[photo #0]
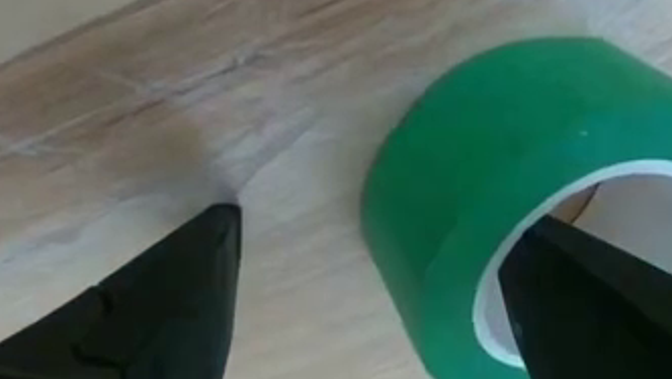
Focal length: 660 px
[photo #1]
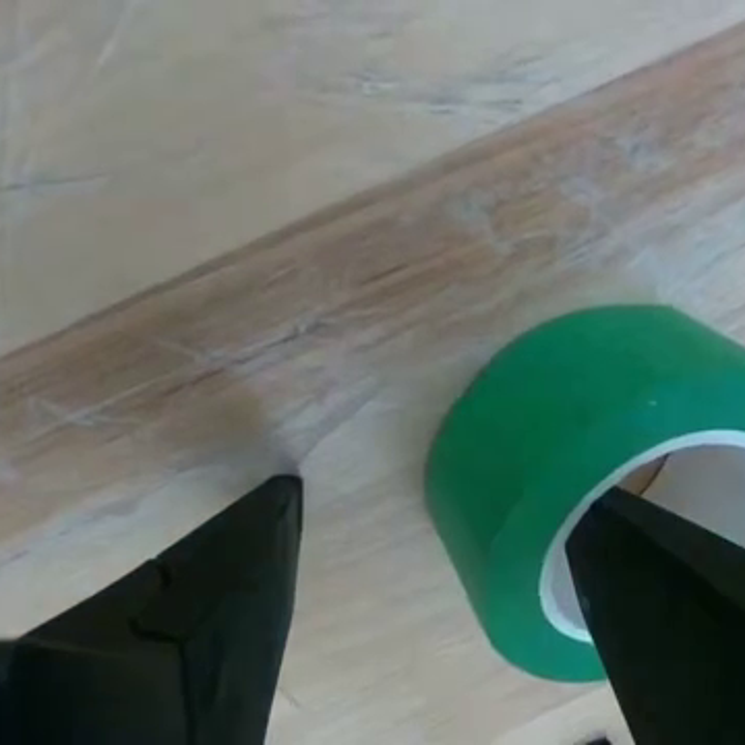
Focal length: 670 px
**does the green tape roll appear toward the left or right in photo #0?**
Right

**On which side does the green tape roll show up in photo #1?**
Right

